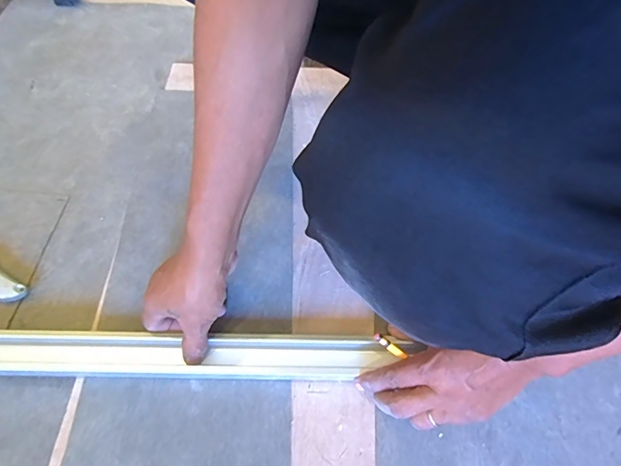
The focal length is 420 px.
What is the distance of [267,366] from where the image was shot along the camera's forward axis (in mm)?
440

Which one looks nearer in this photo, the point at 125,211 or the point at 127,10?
the point at 125,211

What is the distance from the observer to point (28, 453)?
39.6cm

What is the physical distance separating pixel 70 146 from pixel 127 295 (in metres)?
0.272

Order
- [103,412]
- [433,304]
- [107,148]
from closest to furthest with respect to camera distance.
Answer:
[433,304] < [103,412] < [107,148]

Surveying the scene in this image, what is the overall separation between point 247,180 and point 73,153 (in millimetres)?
382

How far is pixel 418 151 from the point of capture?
0.130 m

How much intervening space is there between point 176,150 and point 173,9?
352 mm

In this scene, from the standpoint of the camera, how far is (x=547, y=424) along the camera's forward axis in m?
0.421

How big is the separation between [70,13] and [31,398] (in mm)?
676

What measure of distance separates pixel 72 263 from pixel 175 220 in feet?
0.431

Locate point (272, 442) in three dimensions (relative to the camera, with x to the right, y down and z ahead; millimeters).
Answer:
(-37, 199, 402)

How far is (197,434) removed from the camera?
1.321 ft

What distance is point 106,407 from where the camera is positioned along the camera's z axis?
1.349ft

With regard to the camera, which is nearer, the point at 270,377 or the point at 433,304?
the point at 433,304

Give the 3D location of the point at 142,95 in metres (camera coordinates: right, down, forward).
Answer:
(-0.266, -0.218, 0.661)

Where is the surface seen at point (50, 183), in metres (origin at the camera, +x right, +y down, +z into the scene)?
(-0.355, -0.067, 0.565)

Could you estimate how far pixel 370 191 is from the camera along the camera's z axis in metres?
0.136

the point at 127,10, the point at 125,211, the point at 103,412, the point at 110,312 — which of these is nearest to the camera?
the point at 103,412

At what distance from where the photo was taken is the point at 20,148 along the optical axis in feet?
1.946

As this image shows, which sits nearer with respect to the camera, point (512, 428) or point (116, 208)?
point (512, 428)

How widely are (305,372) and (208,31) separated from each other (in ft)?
1.067

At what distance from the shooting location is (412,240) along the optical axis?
136 millimetres
